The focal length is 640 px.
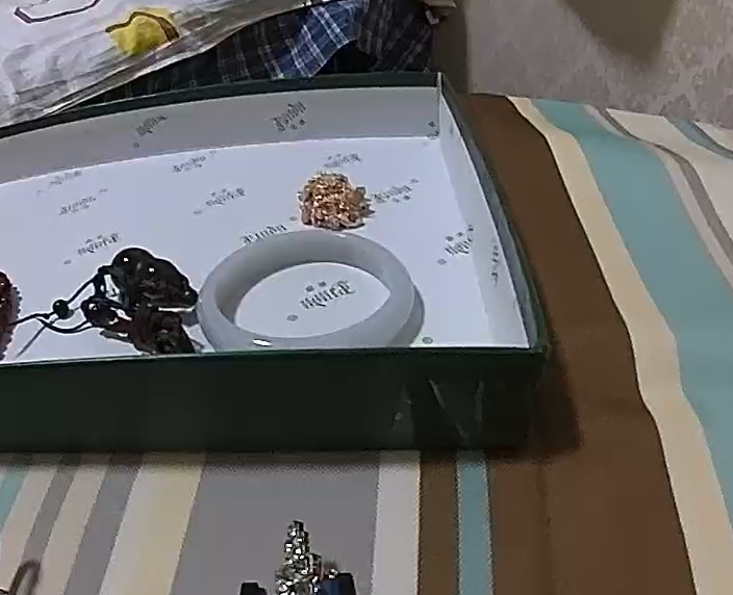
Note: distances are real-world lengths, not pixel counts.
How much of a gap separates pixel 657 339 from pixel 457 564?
0.108 m

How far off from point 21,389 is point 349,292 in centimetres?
11.2

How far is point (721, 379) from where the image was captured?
0.181m

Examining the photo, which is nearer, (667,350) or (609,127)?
(667,350)

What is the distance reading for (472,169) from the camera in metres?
0.243

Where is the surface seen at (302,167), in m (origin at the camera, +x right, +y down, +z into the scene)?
(-0.029, -0.062, 0.300)

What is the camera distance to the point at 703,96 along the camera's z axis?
70.7cm

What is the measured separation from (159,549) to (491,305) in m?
0.124

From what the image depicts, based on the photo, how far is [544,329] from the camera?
0.148 m

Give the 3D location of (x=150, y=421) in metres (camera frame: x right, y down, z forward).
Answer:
(-0.055, 0.031, 0.154)

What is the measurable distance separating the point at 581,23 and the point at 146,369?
83.9cm

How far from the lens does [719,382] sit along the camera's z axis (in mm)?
180

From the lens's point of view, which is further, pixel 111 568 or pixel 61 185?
pixel 61 185

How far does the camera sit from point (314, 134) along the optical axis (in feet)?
1.066

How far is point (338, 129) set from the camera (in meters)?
0.324

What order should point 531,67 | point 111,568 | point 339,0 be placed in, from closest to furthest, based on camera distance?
point 111,568
point 339,0
point 531,67

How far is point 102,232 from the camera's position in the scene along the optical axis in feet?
0.870

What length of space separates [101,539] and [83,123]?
0.251 meters

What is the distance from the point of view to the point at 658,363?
0.186m

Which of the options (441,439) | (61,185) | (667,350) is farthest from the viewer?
(61,185)

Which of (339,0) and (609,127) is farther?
(339,0)

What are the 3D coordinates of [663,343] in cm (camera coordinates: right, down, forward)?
(9.8, 1.1, 19.4)

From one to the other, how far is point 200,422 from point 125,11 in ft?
2.358
